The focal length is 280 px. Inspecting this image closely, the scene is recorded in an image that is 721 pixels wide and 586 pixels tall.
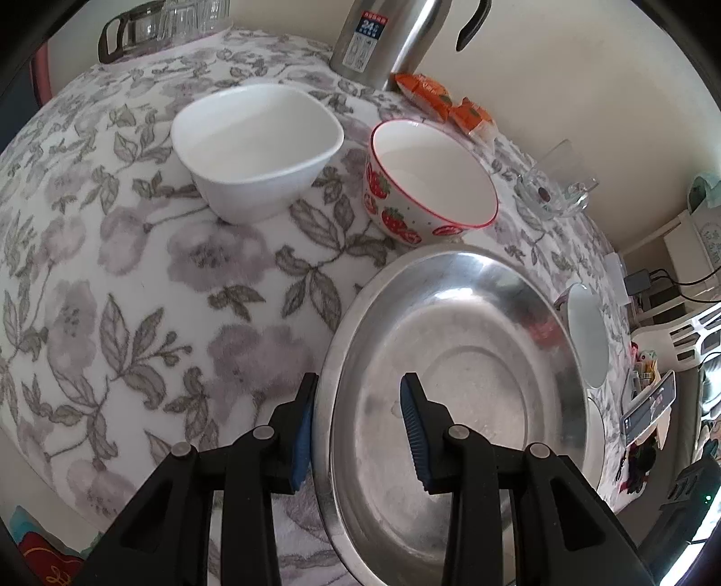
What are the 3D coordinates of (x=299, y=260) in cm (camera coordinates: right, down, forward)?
(-4.2, -3.5, 18.9)

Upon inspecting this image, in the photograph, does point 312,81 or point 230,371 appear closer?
point 230,371

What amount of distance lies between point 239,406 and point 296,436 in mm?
86

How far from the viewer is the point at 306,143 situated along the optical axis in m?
0.184

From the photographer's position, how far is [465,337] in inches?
7.04

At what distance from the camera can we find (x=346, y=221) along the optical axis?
0.694 ft

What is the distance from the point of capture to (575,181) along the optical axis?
256mm

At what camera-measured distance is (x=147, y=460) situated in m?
0.114

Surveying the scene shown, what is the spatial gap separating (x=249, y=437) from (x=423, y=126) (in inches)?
9.97

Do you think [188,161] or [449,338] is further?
[449,338]

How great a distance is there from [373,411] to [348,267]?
4.10 inches

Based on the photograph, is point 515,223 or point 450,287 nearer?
point 450,287

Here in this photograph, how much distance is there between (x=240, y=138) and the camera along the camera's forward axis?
0.192 meters

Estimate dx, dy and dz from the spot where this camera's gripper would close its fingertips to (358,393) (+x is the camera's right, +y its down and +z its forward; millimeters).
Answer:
(0, 9, 10)

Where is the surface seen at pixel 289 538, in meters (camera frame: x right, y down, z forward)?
(-0.044, 0.146, 0.128)

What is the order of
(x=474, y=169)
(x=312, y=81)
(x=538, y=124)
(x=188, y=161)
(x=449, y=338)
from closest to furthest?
(x=188, y=161)
(x=449, y=338)
(x=474, y=169)
(x=312, y=81)
(x=538, y=124)

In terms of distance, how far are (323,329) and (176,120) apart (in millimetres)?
179

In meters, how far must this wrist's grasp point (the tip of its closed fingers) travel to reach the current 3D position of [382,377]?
0.023

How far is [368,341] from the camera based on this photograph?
5.81 inches

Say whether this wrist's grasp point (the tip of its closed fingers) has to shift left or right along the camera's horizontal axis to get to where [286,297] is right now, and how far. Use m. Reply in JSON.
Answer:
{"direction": "left", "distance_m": 0.048}

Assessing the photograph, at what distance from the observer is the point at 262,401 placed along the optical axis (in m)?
0.153

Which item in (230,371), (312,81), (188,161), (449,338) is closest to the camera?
(188,161)

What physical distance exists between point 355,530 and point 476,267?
17.2 centimetres

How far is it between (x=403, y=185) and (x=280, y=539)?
30.5 cm

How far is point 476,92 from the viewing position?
0.365 m

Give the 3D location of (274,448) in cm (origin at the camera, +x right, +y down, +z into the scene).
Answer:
(-2.6, 4.2, 7.4)

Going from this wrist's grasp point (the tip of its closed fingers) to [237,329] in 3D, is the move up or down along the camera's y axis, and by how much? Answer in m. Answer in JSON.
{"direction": "up", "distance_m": 0.023}
